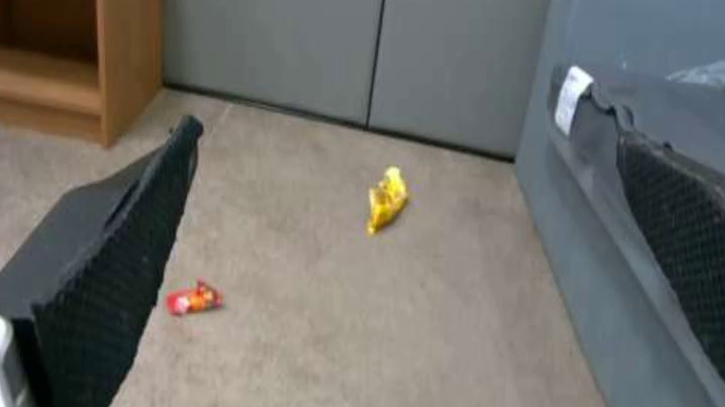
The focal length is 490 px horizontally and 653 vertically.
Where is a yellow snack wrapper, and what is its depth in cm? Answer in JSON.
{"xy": [387, 197], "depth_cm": 100.8}
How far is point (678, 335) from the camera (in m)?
0.569
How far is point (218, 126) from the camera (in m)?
1.196
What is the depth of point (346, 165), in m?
1.164
